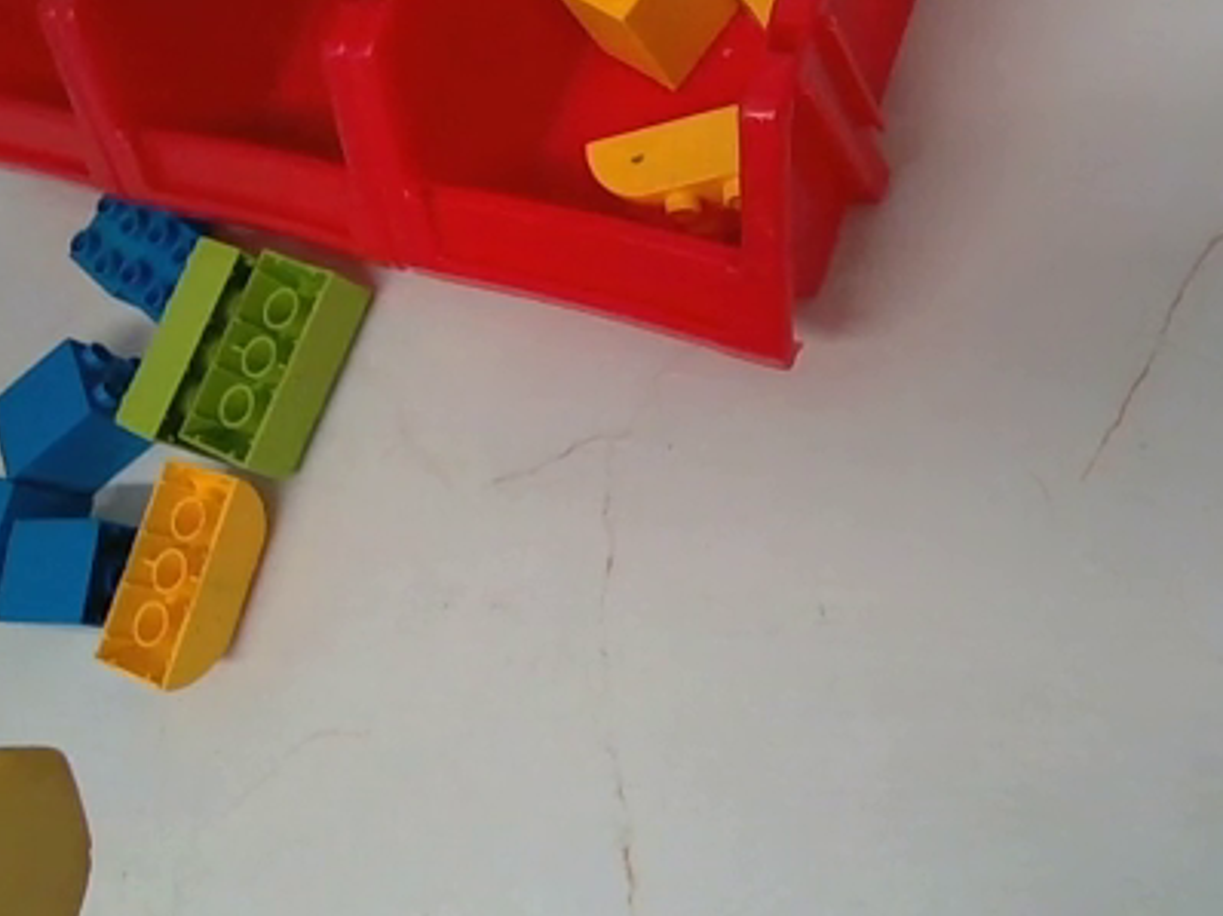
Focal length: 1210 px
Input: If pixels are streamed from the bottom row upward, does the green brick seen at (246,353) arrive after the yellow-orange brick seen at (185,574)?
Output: yes
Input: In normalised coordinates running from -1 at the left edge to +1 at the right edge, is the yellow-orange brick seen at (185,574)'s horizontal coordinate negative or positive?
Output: negative
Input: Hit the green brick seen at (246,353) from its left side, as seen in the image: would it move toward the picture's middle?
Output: yes
